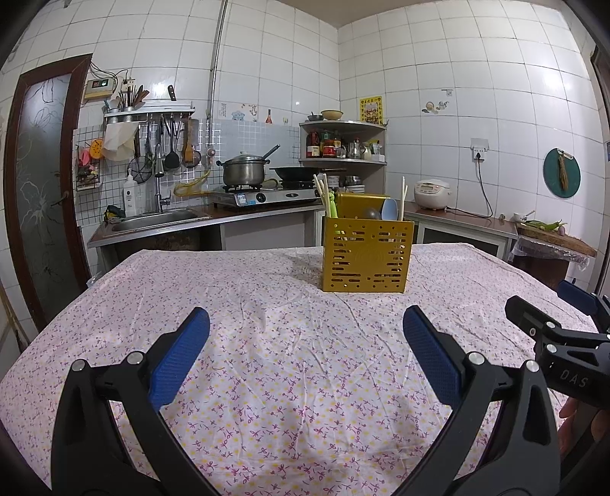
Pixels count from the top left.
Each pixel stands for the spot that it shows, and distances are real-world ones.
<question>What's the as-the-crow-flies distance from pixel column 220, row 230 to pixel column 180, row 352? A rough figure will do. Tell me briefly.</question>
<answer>Straight line: 102 centimetres.</answer>
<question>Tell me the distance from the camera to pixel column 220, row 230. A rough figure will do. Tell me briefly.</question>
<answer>103 centimetres, roughly.</answer>
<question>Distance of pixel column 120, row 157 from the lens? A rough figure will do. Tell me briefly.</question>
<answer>About 94 centimetres.</answer>
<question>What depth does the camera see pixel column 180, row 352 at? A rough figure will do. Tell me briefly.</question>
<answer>Somewhere near 7 centimetres.</answer>
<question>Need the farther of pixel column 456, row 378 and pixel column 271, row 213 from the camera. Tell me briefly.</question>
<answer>Pixel column 271, row 213.</answer>
